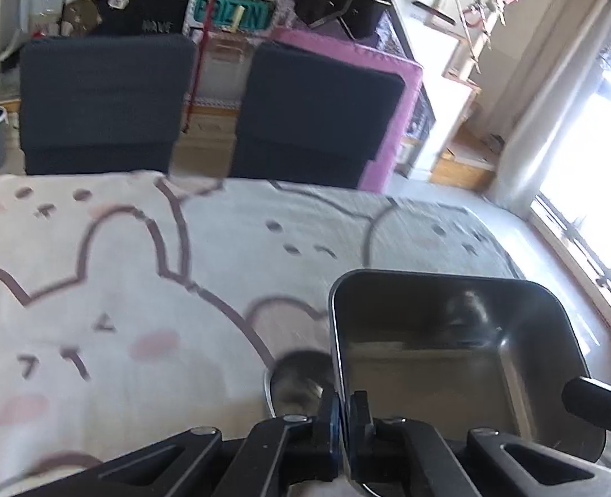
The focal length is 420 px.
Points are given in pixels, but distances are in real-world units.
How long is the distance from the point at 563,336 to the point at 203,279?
36.4 cm

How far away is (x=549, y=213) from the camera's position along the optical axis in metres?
2.664

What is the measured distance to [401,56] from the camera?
6.701ft

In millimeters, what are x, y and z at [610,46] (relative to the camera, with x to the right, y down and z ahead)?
(1397, -1029, 1452)

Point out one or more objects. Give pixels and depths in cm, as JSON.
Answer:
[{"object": "bench", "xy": [64, 285], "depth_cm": 39.4}]

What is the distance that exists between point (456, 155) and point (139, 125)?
2.214 metres

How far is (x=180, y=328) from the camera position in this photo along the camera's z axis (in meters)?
0.397

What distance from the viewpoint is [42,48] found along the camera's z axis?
0.674 meters

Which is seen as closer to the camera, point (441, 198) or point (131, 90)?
point (131, 90)

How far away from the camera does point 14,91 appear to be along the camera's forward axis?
171.2 cm

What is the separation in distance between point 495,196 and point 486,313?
2.824m

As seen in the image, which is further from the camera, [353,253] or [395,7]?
[395,7]

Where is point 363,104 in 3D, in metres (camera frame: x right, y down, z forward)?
(0.141, -0.373, 1.036)

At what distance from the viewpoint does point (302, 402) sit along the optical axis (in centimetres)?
36.5

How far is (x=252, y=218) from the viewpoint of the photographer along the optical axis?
1.829 feet

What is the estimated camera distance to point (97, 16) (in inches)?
62.75

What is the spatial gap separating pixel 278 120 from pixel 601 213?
2388 millimetres

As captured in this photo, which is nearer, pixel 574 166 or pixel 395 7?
pixel 395 7
